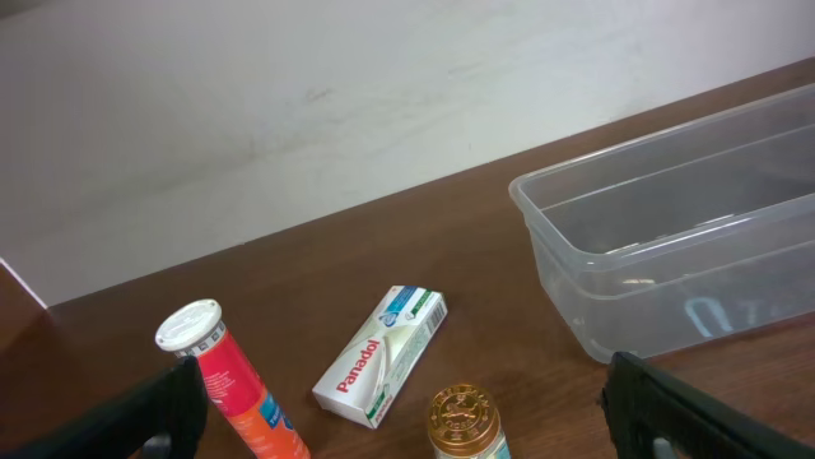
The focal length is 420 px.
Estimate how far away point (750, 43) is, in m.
0.60
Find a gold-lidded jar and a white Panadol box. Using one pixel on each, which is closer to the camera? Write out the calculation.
Gold-lidded jar: at (467, 421), depth ≈ 21.0 cm
White Panadol box: at (383, 353), depth ≈ 30.6 cm
Depths: 21.0 < 30.6
Closer to the camera: gold-lidded jar
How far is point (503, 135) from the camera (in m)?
0.61
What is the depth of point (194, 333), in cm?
19.4
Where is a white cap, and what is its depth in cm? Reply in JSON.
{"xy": [189, 324], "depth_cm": 20.2}
